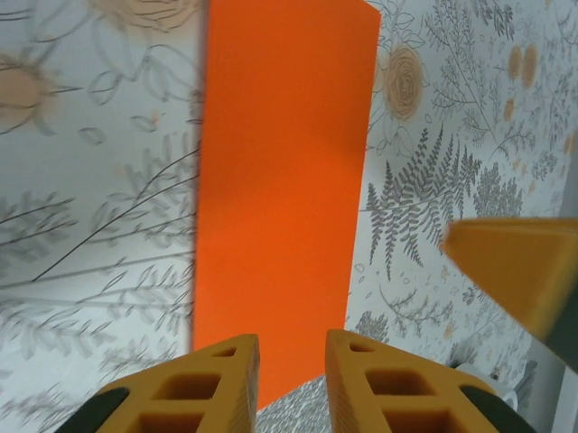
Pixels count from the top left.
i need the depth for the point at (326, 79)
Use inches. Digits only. 6.3
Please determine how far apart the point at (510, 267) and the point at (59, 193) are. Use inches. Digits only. 5.6
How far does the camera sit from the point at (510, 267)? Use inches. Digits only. 4.7
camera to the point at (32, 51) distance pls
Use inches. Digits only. 3.6
